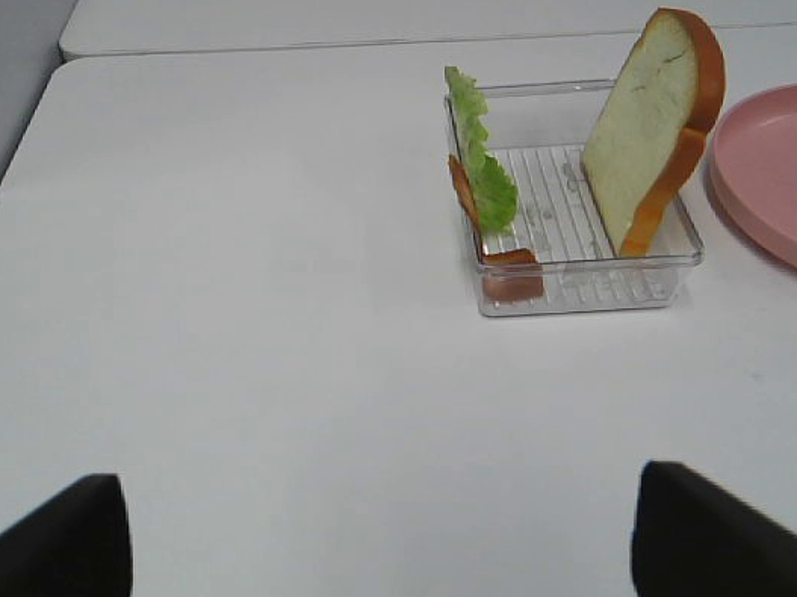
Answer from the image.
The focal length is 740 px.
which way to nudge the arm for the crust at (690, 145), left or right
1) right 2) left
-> 1)
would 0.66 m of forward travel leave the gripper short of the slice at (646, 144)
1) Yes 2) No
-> 2)
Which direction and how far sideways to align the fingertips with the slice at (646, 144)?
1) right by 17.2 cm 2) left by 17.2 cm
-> 1)
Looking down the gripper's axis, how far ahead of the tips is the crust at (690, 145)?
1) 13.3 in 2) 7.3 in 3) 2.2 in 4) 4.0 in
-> 1)
